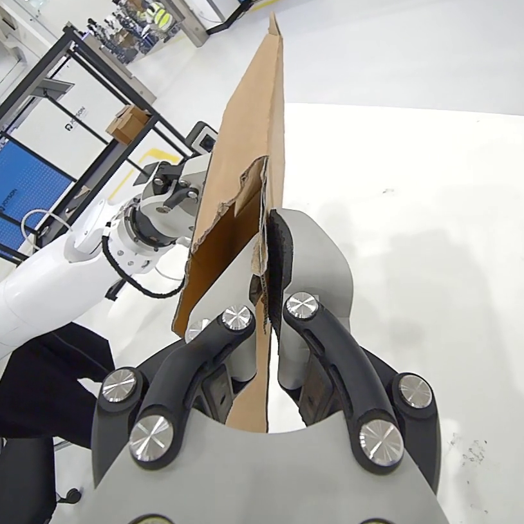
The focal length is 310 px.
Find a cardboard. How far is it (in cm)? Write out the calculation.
Position in the image: (130, 120)
Endpoints: (116, 139), (139, 108)
Size in pixels = √((139 - 116)² + (139 - 108)²) = 39 px
Actual size ≈ 16.2 cm
Depth = focal length · actual size / size in pixels = 310 · 16.2 / 39 = 128.8 cm
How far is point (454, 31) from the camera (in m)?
1.408
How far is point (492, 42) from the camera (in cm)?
123.6
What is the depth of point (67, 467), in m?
1.482
